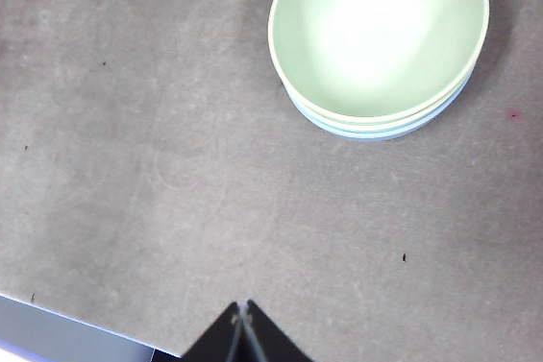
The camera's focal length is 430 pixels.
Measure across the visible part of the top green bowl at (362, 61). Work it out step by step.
True size ≈ 12.7 cm
Edges: (273, 61), (475, 61)
Size in the image = 475 - 273 = 202 px
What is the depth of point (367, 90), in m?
0.36
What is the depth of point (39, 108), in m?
0.46
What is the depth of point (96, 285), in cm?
41.4
